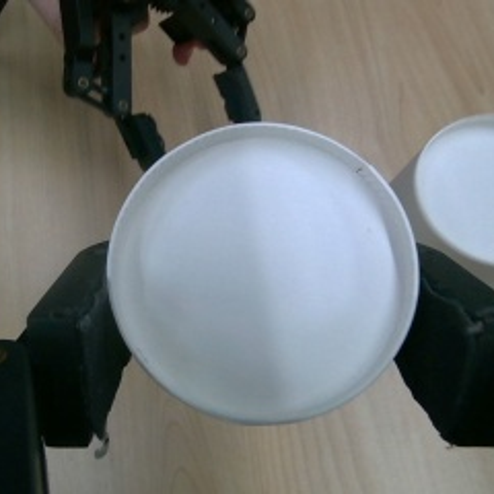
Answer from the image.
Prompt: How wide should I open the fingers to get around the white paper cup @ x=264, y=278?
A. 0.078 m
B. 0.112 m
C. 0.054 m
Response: C

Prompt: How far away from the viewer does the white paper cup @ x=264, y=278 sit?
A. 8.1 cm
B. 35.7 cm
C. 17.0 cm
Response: A

